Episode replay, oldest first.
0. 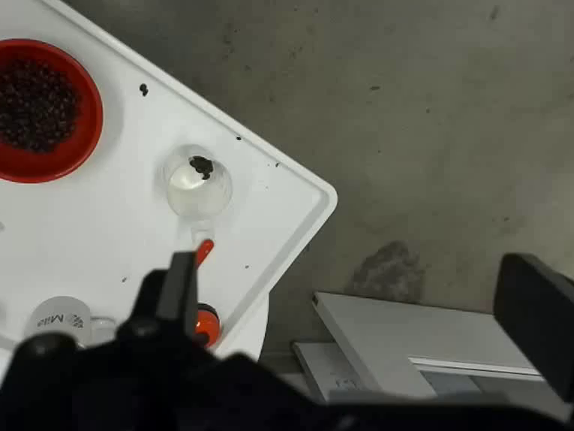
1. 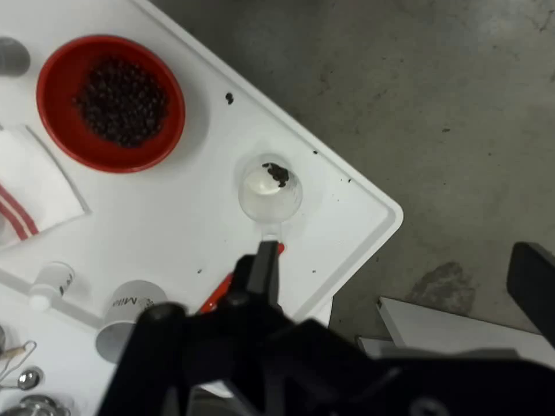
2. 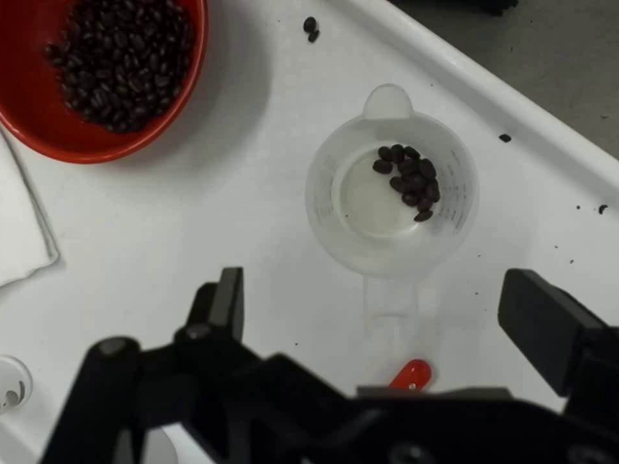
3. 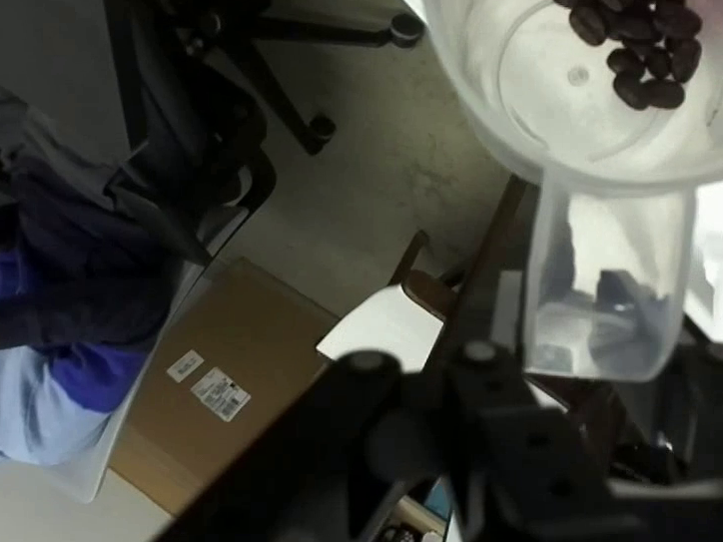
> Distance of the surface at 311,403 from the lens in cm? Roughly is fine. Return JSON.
{"value_cm": 11}
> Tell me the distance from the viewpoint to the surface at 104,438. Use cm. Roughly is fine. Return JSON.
{"value_cm": 140}
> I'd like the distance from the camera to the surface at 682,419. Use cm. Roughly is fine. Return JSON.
{"value_cm": 14}
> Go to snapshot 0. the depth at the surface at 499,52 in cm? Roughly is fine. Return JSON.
{"value_cm": 168}
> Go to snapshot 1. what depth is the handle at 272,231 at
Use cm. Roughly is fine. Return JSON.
{"value_cm": 65}
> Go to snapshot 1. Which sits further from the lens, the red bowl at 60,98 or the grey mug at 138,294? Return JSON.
{"value": "grey mug"}
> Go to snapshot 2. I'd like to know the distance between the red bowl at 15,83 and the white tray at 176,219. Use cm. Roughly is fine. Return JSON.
{"value_cm": 14}
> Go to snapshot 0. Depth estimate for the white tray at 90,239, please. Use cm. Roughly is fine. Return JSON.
{"value_cm": 72}
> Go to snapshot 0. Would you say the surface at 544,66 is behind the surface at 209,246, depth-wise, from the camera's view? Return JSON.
{"value": true}
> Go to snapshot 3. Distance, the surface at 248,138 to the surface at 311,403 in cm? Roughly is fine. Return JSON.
{"value_cm": 134}
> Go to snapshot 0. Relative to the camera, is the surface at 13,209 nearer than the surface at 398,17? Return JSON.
{"value": true}
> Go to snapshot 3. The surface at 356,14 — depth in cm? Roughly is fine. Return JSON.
{"value_cm": 147}
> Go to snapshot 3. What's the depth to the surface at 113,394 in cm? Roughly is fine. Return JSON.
{"value_cm": 129}
